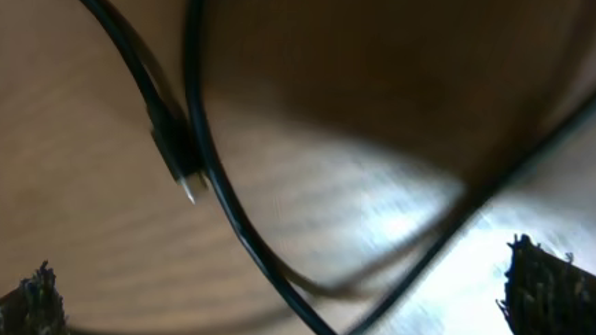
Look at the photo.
Work out how far the surface at <202, 177> is from the surface at <165, 33>.
Options: 4.7 cm | 9.9 cm
4.7 cm
the depth at the surface at <523, 14>?
Options: 5.9 cm | 20.0 cm | 10.9 cm | 3.2 cm
10.9 cm
What is the distance between the camera and the surface at <595, 132>?
Options: 4.0 cm | 11.2 cm | 5.6 cm | 7.9 cm
11.2 cm
Give the 3D distance separating the surface at <363, 139> and the surface at <225, 323>.
Options: 4.0 cm | 8.3 cm
8.3 cm
Estimate the distance between the camera and the surface at <363, 139>.
Options: 12.7 cm | 4.3 cm | 2.5 cm | 7.4 cm
12.7 cm
Estimate the distance that separates the surface at <290, 295> and the surface at <595, 132>.
Options: 1.4 cm | 2.7 cm | 9.7 cm | 5.1 cm
9.7 cm
Checking: how far is the surface at <225, 323> from my camera right now?
Options: 15.8 cm | 72.4 cm | 7.4 cm | 33.8 cm
15.8 cm
What depth would a depth sensor at the camera report for the surface at <165, 33>?
Options: 13.4 cm | 6.1 cm | 29.3 cm
13.4 cm
